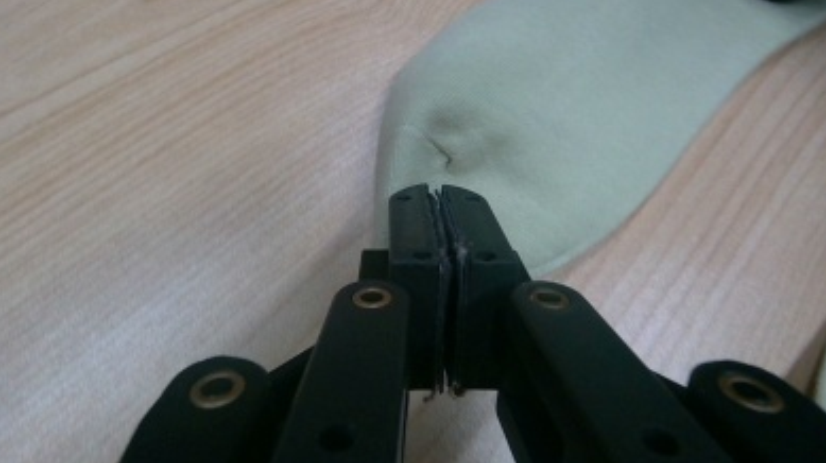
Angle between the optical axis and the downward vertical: 22°
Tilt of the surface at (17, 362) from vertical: 90°
